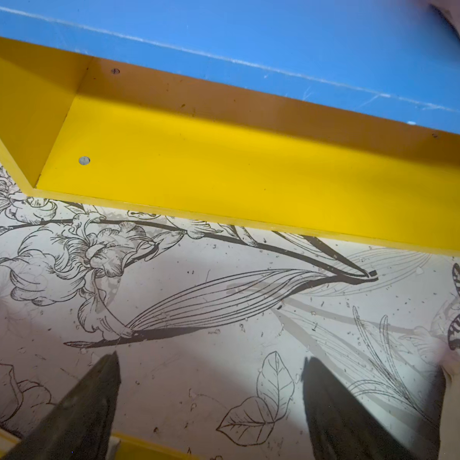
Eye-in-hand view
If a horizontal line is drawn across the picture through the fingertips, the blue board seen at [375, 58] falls above it.
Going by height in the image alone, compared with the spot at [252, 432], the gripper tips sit higher.
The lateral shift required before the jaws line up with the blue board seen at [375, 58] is 96 millimeters right.
